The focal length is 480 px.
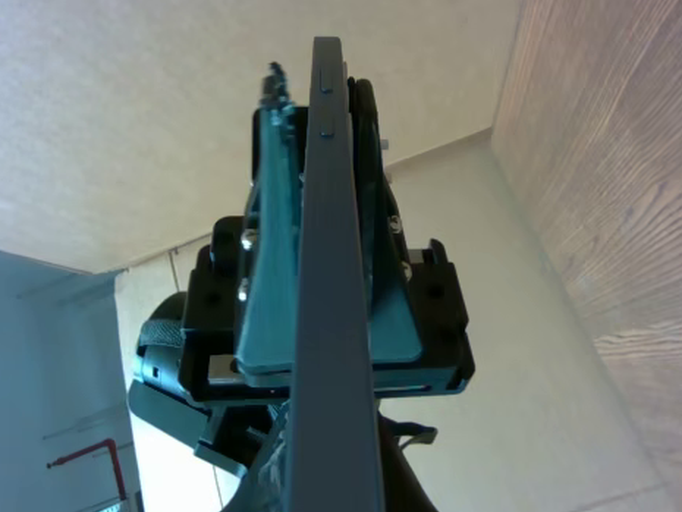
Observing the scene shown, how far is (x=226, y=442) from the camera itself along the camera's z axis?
0.787 feet

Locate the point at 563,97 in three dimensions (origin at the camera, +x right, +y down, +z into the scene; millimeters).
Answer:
(244, -173, 515)

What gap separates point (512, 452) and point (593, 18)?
2.010 ft

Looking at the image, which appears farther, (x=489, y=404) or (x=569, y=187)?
(x=489, y=404)

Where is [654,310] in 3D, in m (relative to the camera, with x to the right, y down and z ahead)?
(0.347, 0.060, 0.517)

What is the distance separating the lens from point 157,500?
79.9cm

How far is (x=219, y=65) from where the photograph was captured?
0.467 meters

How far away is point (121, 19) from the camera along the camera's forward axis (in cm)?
38.4

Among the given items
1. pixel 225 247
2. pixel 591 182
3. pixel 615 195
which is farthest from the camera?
pixel 591 182

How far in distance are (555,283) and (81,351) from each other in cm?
203.3

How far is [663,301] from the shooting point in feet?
1.616

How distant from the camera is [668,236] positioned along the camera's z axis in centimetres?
43.7

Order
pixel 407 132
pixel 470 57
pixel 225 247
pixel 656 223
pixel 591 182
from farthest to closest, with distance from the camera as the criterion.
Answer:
pixel 407 132, pixel 470 57, pixel 591 182, pixel 656 223, pixel 225 247

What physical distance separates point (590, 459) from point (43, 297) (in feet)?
6.929

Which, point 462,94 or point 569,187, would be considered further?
point 462,94

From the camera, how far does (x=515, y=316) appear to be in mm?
775

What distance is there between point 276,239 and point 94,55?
387 millimetres

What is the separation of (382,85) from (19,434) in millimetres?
1971

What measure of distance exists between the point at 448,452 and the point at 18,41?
0.746m

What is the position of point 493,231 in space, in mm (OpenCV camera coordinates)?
(260, -43, 808)

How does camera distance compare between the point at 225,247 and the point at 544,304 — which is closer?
the point at 225,247

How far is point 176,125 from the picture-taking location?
533 mm

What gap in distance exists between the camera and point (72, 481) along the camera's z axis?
6.270ft
